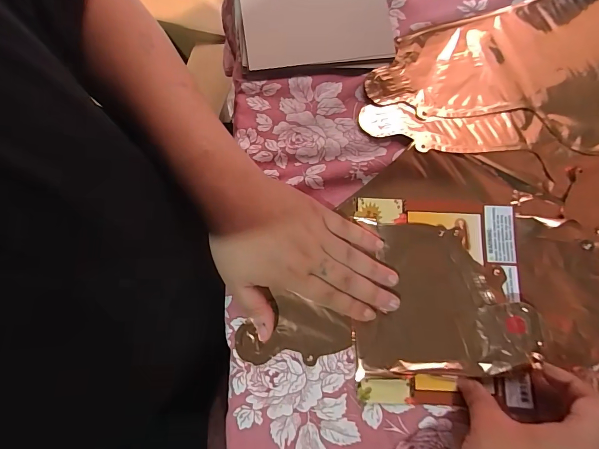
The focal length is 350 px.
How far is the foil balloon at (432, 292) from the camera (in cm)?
33.7
